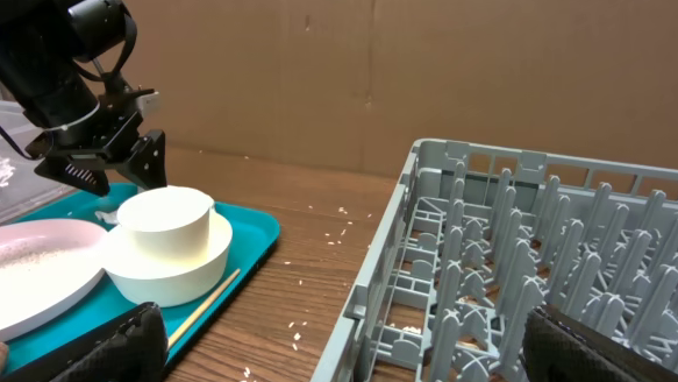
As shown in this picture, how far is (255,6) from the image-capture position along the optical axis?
22.73 inches

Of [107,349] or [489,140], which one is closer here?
[107,349]

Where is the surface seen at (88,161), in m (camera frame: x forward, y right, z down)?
(0.382, -0.253, -0.030)

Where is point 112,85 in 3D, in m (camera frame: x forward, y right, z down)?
(0.417, -0.252, -0.117)

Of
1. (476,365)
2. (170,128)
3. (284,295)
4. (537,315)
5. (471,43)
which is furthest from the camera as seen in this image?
(170,128)

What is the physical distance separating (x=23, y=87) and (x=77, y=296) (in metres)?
0.188

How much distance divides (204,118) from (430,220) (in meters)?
0.463

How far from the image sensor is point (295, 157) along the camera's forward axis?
67.6 cm

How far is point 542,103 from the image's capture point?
1.724ft

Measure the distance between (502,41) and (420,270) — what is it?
1.114 feet

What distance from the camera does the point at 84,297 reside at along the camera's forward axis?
0.355 metres

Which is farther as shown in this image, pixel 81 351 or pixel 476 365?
pixel 476 365

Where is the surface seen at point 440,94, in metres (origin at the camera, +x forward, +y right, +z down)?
(0.560, 0.151, -0.144)

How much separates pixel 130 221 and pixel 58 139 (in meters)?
0.137

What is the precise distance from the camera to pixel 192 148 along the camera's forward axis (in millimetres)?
730

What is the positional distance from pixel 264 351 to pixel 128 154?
0.240 metres

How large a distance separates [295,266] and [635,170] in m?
0.407

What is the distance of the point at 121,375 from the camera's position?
0.080 meters

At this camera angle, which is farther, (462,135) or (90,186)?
(462,135)

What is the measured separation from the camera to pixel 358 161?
0.643m

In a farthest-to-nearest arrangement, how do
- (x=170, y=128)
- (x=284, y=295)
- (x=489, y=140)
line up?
(x=170, y=128) → (x=489, y=140) → (x=284, y=295)

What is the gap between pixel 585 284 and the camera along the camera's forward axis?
29.1 cm

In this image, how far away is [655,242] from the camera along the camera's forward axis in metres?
0.398
